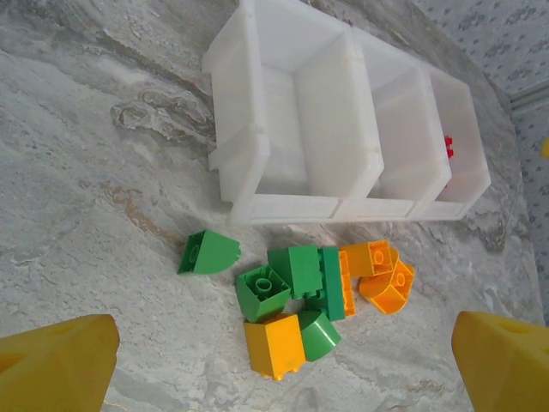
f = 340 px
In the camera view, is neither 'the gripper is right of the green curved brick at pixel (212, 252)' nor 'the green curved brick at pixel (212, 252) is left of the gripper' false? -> yes
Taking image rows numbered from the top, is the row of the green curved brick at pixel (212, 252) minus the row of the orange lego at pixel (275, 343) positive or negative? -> negative
